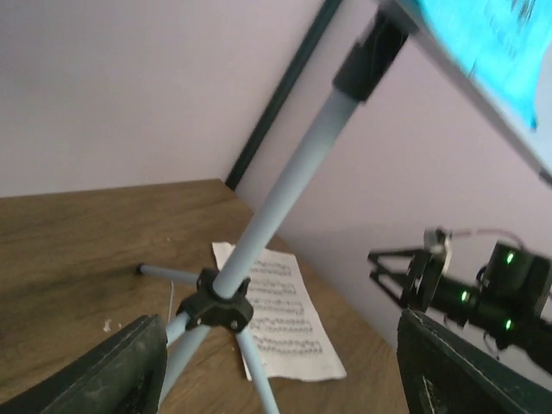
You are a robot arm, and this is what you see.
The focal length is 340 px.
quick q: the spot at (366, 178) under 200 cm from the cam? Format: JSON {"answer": true}
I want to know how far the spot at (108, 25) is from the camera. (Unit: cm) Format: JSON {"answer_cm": 48.4}
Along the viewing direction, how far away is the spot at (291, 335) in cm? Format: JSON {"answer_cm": 62.7}
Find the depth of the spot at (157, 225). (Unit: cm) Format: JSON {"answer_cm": 67.7}
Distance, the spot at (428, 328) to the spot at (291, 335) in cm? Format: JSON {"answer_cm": 58.5}
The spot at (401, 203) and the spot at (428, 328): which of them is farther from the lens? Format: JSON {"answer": "spot at (401, 203)"}
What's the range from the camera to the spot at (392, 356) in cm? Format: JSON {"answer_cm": 73.2}
